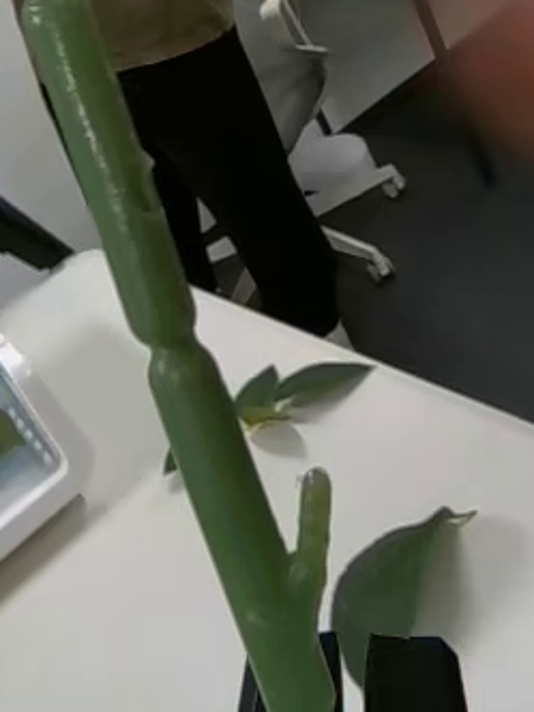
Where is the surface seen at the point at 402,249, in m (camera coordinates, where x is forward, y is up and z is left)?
(2.133, 0.273, -0.347)

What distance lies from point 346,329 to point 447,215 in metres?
0.443

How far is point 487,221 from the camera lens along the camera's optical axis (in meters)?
2.045

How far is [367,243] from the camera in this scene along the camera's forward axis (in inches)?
87.64

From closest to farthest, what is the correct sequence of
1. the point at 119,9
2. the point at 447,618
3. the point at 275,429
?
the point at 447,618
the point at 275,429
the point at 119,9

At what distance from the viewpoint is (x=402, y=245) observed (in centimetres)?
215.0

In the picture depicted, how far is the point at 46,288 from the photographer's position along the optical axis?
39.14 inches

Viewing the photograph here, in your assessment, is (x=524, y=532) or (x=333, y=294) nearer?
(x=524, y=532)

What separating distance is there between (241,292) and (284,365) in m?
1.532

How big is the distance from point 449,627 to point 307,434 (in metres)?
0.190

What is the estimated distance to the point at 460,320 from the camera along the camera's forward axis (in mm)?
1817

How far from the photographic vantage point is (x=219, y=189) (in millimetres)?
1451

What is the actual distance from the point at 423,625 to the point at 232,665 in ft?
0.361

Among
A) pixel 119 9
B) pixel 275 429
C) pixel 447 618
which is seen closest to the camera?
pixel 447 618

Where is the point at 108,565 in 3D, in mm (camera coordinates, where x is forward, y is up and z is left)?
(591, -136, 104)

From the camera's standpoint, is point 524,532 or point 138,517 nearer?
point 524,532

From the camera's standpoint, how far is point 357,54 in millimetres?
2716

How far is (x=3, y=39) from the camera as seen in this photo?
6.876 ft

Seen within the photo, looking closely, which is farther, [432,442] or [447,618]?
[432,442]

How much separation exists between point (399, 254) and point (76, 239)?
918 mm

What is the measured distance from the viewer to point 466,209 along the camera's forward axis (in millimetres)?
2133

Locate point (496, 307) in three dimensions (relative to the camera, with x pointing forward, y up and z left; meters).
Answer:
(1.799, 0.105, -0.497)

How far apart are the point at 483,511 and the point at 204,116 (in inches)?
40.42
